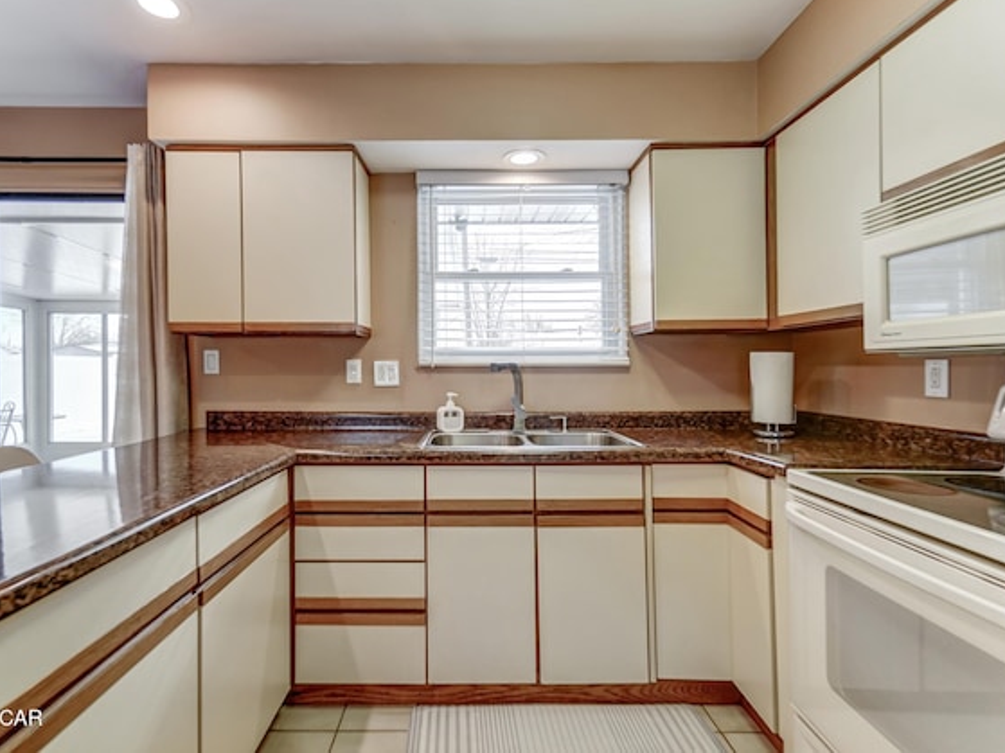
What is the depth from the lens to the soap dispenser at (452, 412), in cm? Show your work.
Edges: (450, 391), (450, 432)
True size parallel to the image plane ≈ 18.0 cm
Size in pixels = 432 − 391 = 41 px
Focal length ≈ 520 px
Depth = focal length × true size / size in pixels = 520 × 18.0 / 41 = 228.3 cm
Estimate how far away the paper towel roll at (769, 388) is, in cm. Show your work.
Edges: (772, 351), (772, 424)
True size parallel to the image plane ≈ 28.3 cm
Size in pixels = 424 − 351 = 73 px
Depth = focal length × true size / size in pixels = 520 × 28.3 / 73 = 201.6 cm
